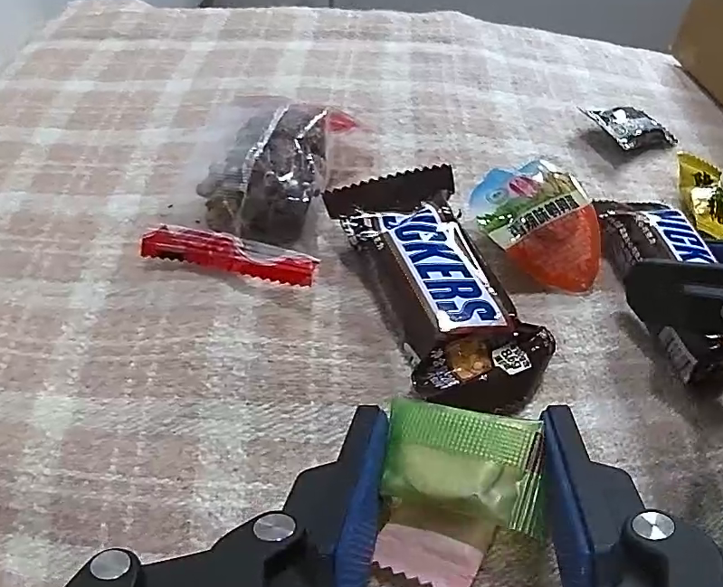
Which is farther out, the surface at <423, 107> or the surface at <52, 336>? It's the surface at <423, 107>.
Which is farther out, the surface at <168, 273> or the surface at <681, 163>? It's the surface at <681, 163>.
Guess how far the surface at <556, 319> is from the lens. It's 152 mm away.
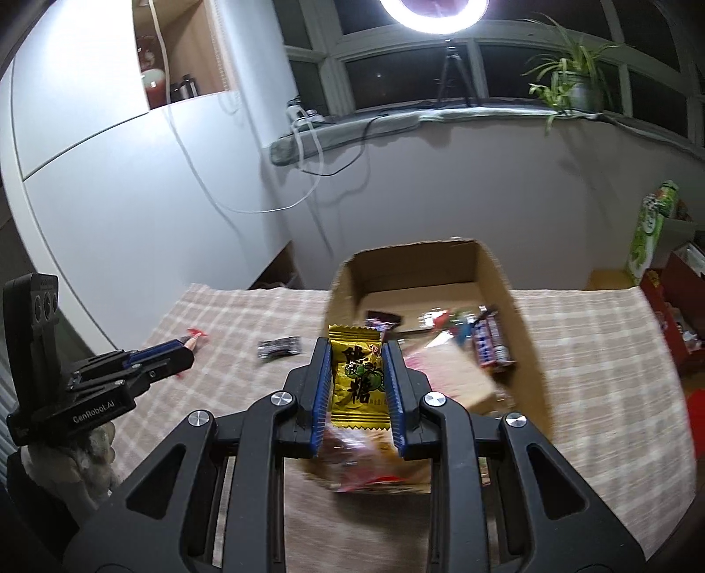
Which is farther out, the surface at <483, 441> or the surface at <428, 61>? It's the surface at <428, 61>.
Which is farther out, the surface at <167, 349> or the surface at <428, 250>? It's the surface at <428, 250>.
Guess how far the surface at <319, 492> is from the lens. It's 167 mm away.
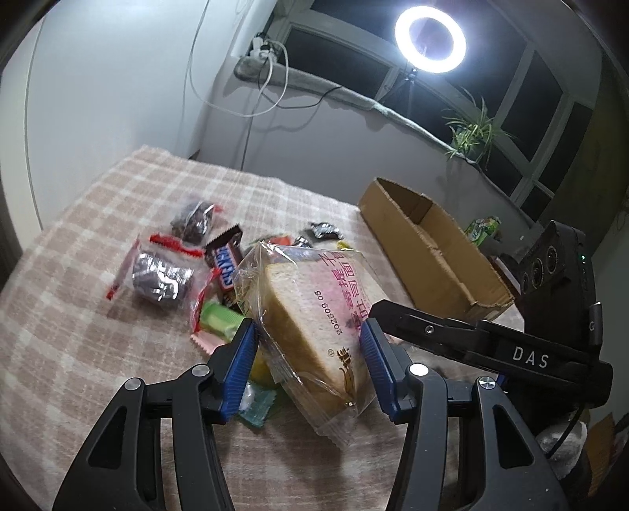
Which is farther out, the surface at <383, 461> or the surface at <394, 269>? It's the surface at <394, 269>.
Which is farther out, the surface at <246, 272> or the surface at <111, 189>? It's the surface at <111, 189>.
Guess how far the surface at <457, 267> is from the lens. It's 358 mm away.
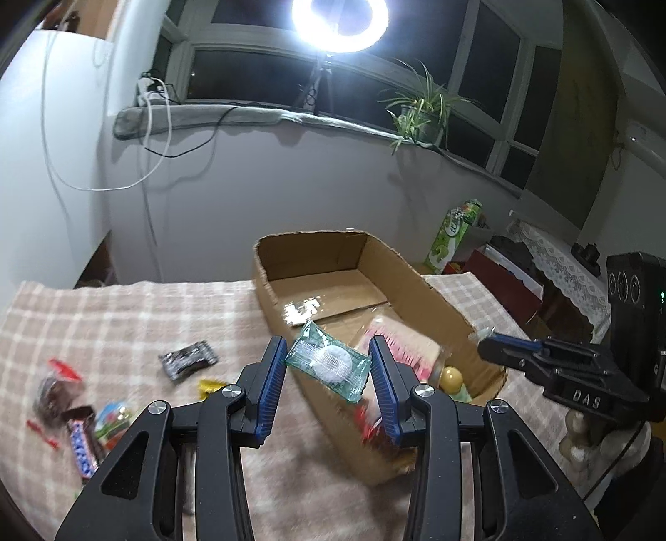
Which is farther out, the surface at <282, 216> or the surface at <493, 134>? It's the surface at <493, 134>.
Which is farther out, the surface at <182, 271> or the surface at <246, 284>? It's the surface at <182, 271>.
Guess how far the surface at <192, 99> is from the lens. It's 915 mm away.
